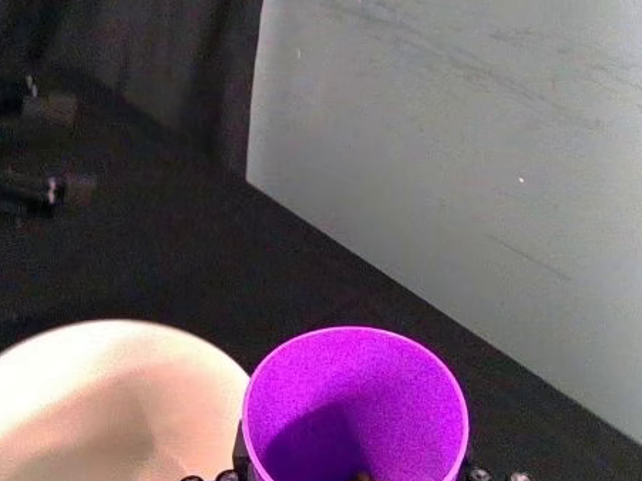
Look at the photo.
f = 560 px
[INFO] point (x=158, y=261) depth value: 47 cm
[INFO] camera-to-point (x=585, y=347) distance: 73 cm
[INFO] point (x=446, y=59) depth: 74 cm
